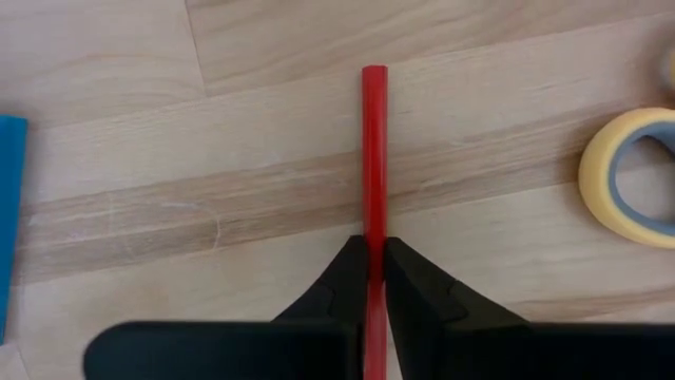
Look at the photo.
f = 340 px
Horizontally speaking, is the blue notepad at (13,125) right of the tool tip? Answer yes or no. No
